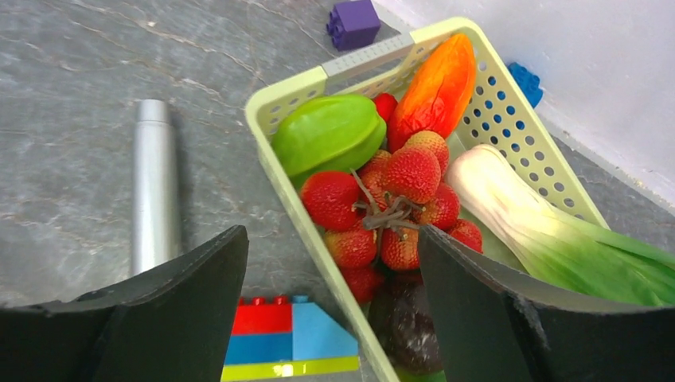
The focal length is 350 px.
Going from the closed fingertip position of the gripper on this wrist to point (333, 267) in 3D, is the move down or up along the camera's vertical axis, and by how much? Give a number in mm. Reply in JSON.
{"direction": "down", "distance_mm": 29}

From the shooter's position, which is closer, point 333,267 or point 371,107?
point 333,267

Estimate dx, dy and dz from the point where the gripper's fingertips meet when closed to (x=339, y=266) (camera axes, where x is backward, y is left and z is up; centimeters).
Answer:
(-8.7, -0.4, -3.4)

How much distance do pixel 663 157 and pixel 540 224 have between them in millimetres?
247

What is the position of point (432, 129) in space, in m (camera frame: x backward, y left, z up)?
(-0.278, -0.078, 0.051)

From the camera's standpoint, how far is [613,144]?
394mm

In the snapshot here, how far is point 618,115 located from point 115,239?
1.619 ft

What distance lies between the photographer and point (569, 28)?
1.031 feet

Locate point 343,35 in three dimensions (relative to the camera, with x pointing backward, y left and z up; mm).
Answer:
(-327, -7, 149)

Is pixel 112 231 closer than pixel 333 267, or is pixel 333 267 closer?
pixel 333 267

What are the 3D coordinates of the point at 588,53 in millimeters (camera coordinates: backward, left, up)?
(-325, -241, 132)

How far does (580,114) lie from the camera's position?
0.383 meters

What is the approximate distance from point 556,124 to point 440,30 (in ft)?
0.722

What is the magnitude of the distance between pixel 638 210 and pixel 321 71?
15.67 inches

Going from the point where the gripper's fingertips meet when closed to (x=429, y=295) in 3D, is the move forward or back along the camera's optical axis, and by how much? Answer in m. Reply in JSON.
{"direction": "back", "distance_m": 0.019}

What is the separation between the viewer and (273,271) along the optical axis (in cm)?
28.0

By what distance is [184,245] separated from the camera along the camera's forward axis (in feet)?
0.885

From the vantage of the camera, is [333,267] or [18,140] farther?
[18,140]

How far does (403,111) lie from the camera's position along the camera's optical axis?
0.282 meters

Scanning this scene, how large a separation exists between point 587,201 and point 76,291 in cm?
38.9

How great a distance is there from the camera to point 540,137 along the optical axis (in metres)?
0.274

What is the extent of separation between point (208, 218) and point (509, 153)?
0.265 meters

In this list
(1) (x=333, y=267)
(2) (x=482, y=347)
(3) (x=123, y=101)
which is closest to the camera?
(2) (x=482, y=347)

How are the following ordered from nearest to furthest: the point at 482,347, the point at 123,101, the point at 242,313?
the point at 482,347 < the point at 242,313 < the point at 123,101

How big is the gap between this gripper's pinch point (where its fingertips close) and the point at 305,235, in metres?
0.116

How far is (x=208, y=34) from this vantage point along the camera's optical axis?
12.59 inches

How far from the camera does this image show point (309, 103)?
25.4 centimetres
